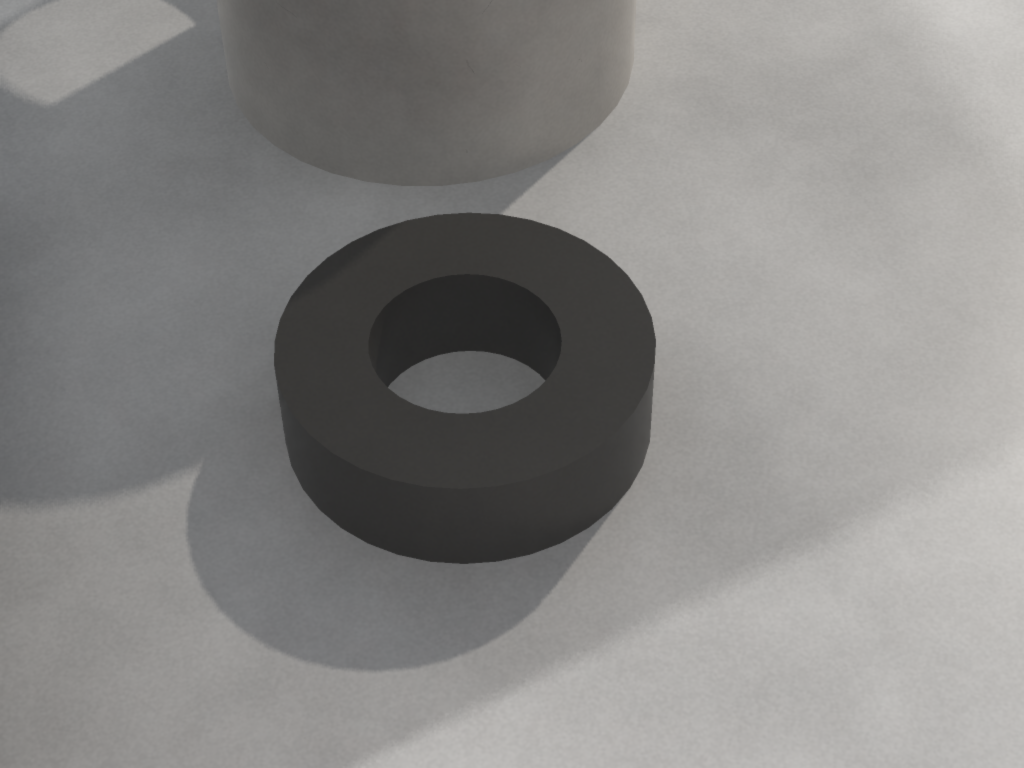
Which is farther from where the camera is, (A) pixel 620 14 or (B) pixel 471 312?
(A) pixel 620 14

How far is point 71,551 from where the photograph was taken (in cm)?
31.6

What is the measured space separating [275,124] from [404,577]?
0.361 feet

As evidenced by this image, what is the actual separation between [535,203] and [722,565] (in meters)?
0.09

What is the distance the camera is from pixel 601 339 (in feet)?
1.05

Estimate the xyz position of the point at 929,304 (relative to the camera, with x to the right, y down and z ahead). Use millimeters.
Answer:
(76, -14, 352)

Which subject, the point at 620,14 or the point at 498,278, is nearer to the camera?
the point at 498,278

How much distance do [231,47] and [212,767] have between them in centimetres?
15.4

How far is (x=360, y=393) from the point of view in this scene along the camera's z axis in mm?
313

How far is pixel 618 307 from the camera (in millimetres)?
326

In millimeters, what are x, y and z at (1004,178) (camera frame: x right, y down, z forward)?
(95, -40, 375)

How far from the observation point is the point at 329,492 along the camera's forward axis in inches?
12.36

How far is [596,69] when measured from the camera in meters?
0.38

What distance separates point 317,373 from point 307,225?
6.0cm

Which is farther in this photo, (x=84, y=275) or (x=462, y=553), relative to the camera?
(x=84, y=275)

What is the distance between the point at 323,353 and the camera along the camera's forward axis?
0.32 m

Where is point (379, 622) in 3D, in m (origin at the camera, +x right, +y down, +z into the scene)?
(-0.021, 0.038, 0.306)

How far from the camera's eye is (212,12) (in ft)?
1.36

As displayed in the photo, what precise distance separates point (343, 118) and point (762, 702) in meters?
0.14

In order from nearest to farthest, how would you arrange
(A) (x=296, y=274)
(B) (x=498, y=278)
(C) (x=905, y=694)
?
(C) (x=905, y=694) → (B) (x=498, y=278) → (A) (x=296, y=274)

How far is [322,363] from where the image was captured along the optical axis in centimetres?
31.8

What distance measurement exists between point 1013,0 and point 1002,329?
3.92 inches

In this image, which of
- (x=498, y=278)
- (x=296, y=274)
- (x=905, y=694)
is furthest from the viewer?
(x=296, y=274)
